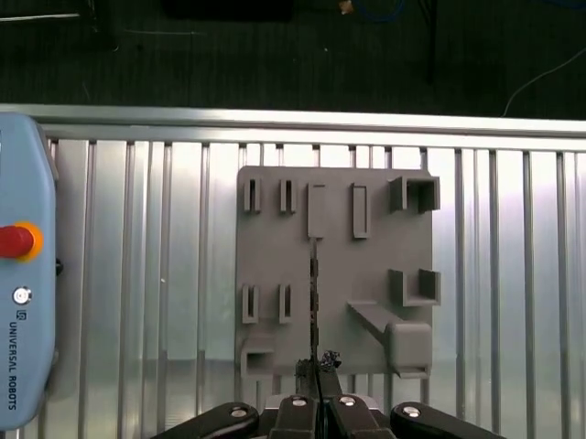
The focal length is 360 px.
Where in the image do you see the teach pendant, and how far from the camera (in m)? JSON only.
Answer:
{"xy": [23, 229], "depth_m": 0.320}

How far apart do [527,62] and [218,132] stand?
1362 millimetres

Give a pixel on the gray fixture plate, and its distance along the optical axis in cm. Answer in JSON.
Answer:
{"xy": [274, 247], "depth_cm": 37.8}

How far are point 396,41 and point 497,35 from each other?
0.376 metres

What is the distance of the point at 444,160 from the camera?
1.307ft

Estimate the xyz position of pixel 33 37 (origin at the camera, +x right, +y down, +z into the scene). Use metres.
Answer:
(-0.829, -0.602, 1.151)

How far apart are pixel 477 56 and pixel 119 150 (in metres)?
1.310

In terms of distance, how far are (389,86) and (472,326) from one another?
3.324ft

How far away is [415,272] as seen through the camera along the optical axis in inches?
15.08

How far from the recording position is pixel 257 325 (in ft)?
1.225

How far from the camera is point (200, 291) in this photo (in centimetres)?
37.8

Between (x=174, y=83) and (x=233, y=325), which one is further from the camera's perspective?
(x=174, y=83)

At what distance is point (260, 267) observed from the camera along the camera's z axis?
1.235ft

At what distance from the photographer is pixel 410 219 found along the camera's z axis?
38.7 centimetres

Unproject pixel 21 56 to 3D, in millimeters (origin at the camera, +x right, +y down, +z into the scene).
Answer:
(-866, -540, 1150)

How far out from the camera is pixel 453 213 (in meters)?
0.396

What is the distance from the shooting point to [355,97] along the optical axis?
1202 mm

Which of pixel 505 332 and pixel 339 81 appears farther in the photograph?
pixel 339 81
